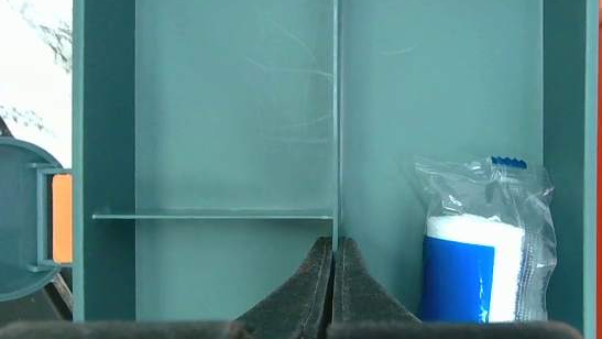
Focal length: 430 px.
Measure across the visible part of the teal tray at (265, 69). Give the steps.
Real size ~ 14.9 cm
Edge pixels: (75, 124), (596, 129)
Size in pixels = sqrt((596 - 75)**2 + (129 - 124)**2) = 521 px
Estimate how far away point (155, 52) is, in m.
0.145
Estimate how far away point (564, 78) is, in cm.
13.3
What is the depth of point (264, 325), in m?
0.076
